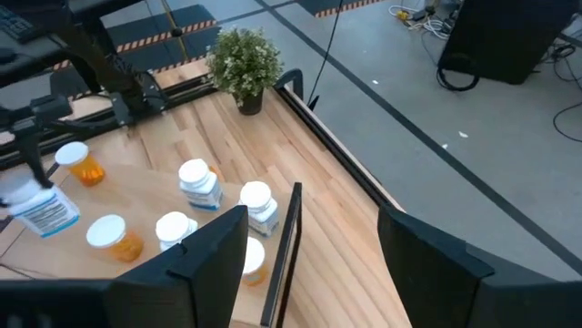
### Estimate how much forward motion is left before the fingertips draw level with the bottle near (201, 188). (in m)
0.279

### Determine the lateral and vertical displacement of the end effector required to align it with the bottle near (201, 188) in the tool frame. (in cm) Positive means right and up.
-13.3, -11.9

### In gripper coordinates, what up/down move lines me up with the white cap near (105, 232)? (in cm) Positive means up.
-15.3

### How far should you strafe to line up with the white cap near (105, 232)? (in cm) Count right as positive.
-24.1

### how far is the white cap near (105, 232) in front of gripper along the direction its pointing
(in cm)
21.9

